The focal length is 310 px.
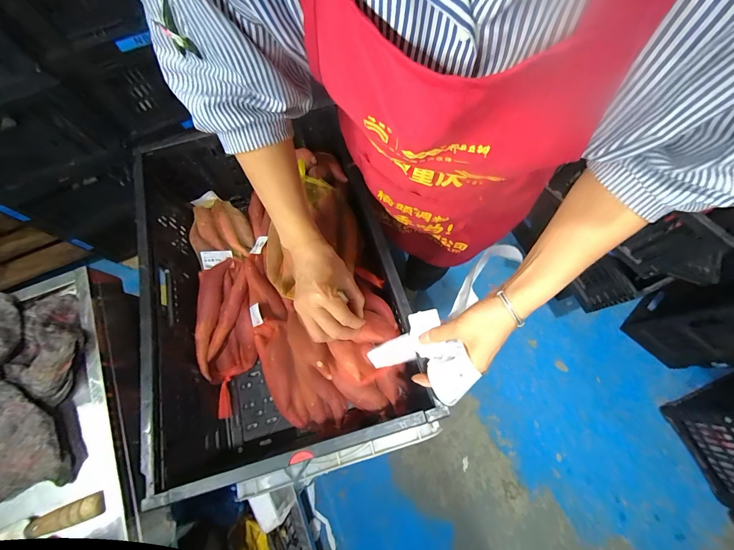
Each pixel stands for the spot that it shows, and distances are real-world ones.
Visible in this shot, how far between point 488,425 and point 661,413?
0.64 m

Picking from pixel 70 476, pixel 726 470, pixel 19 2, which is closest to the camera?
pixel 70 476

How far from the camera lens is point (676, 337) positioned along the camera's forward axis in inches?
43.06

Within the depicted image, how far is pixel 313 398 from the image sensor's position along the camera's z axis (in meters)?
0.56

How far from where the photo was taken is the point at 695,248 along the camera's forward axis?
0.67 meters

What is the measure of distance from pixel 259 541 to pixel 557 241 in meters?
0.98

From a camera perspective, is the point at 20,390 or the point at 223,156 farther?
the point at 223,156

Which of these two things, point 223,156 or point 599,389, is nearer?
point 223,156

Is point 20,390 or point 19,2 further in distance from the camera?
point 19,2

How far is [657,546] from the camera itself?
104.1 cm

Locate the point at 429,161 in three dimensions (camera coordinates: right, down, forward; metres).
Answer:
(0.058, -0.105, 0.290)

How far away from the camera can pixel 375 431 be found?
40.3 centimetres

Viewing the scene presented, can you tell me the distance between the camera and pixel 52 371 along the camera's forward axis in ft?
1.32

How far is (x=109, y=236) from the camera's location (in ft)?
3.60

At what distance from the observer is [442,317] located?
1.20 meters

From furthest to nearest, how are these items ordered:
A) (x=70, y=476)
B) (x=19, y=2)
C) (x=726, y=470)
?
(x=726, y=470), (x=19, y=2), (x=70, y=476)

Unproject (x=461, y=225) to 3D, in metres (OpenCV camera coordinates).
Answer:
(0.161, -0.084, 0.530)

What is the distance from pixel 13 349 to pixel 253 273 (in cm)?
33.4

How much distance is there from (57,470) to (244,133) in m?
0.47

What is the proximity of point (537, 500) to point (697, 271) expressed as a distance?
2.832 feet

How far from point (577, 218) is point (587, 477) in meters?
1.21

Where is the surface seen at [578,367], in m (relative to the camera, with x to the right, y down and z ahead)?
(0.803, 0.350, 1.191)

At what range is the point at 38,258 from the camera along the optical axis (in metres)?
1.24
